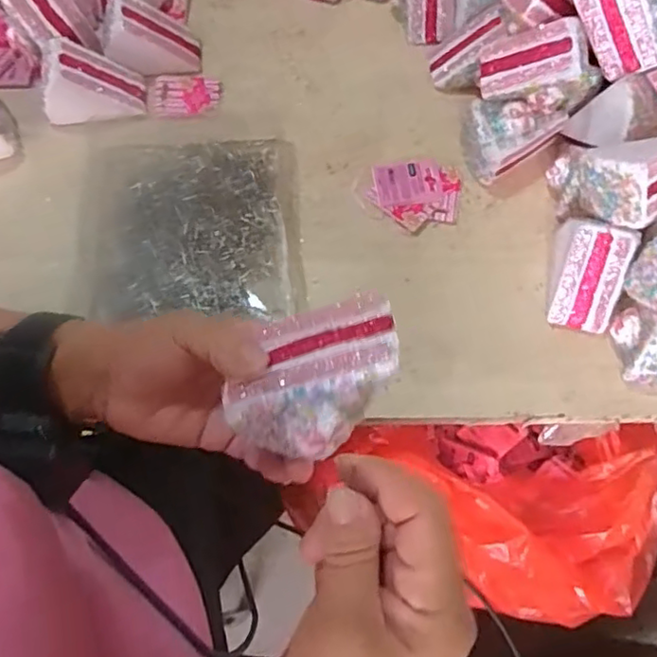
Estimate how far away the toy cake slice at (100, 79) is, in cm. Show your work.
Opposite edges: (42, 86), (146, 86)
Real size ≈ 9.6 cm
Size in the image = 146 - 42 = 104 px
Focal length ≈ 620 px
Depth = focal length × real size / size in the image = 620 × 9.6 / 104 = 57.2 cm
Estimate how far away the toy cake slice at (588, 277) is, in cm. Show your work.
Opposite edges: (601, 222), (574, 331)
Real size ≈ 9.4 cm
Size in the image = √((601 - 574)² + (331 - 222)²) = 112 px
Depth = focal length × real size / size in the image = 620 × 9.4 / 112 = 52.0 cm
